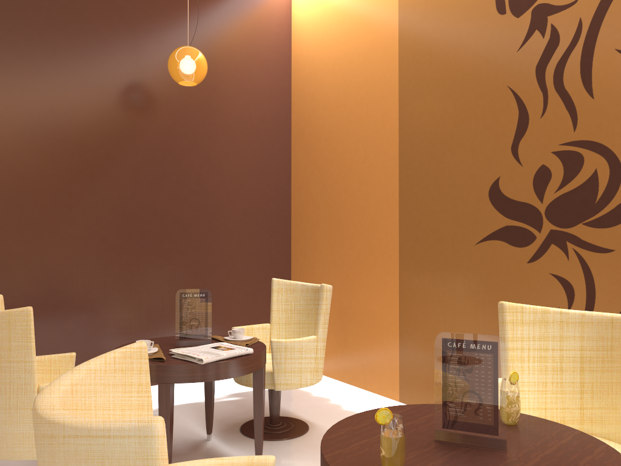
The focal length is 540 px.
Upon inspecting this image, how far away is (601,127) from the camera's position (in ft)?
9.18

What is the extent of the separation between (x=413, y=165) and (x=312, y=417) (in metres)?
1.99

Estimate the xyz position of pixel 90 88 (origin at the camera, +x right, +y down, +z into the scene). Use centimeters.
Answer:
(-172, -112, 419)

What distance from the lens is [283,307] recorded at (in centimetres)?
408

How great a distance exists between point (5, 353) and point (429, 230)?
267 cm

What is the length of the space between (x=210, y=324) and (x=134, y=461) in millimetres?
2409

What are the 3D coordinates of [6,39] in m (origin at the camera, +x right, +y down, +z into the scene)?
(-2.15, -1.37, 3.81)

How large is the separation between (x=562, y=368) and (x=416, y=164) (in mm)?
1879

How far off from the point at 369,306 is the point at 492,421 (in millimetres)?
2715

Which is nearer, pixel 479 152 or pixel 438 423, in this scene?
pixel 438 423

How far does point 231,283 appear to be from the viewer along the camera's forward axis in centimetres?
492

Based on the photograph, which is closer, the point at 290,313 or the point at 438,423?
the point at 438,423

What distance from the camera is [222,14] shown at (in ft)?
16.1

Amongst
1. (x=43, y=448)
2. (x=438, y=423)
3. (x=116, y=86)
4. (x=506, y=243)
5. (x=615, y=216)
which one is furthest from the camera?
(x=116, y=86)

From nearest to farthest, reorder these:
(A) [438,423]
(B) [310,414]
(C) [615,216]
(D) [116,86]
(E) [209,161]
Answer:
(A) [438,423] → (C) [615,216] → (B) [310,414] → (D) [116,86] → (E) [209,161]

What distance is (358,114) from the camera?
4450 mm

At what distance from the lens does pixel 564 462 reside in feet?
4.91

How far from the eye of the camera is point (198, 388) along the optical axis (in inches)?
188

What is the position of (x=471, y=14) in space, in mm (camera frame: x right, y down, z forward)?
(1049, -1420, 3502)

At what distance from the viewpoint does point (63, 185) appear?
405 cm

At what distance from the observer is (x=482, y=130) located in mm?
3420

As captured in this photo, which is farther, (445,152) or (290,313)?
(290,313)

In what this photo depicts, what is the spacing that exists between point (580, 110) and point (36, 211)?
3637 mm
